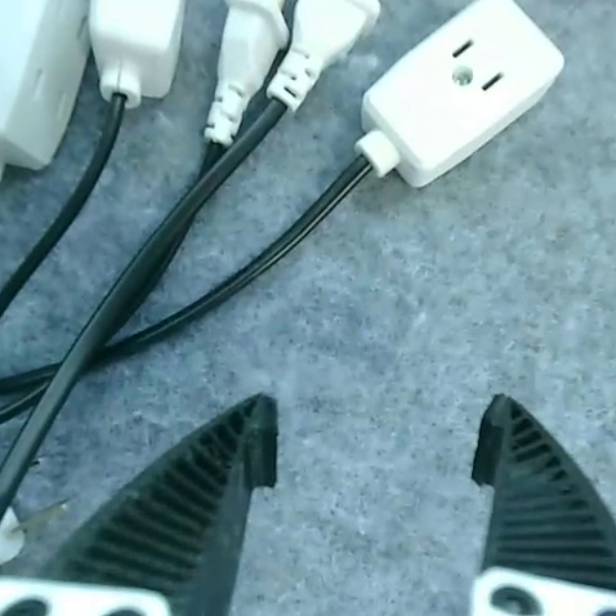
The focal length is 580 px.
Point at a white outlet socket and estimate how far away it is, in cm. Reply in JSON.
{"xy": [464, 89], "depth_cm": 14.7}
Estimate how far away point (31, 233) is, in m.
0.16
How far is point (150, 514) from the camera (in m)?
0.09
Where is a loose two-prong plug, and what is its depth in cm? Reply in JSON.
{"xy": [326, 31], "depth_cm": 16.0}
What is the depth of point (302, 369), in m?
0.16
